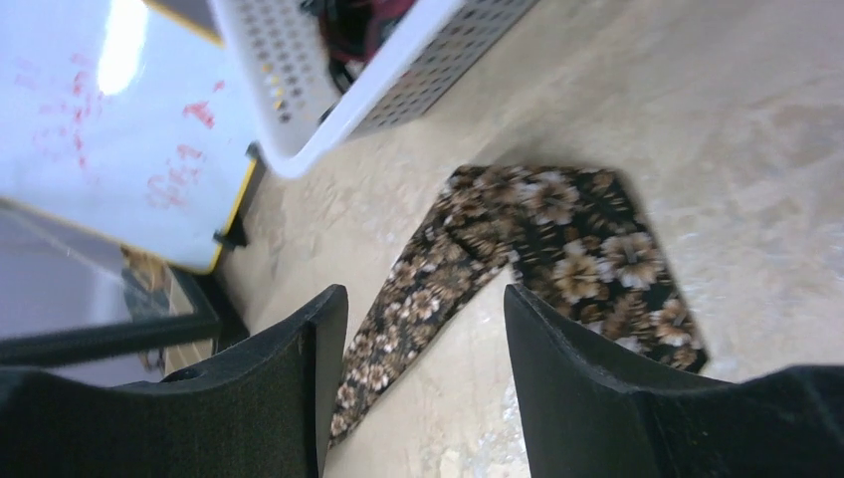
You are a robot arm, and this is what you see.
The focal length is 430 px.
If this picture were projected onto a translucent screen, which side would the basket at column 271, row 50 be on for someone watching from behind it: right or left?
right
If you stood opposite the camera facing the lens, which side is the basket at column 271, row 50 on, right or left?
right
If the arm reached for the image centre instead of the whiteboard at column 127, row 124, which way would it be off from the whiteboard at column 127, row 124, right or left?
right
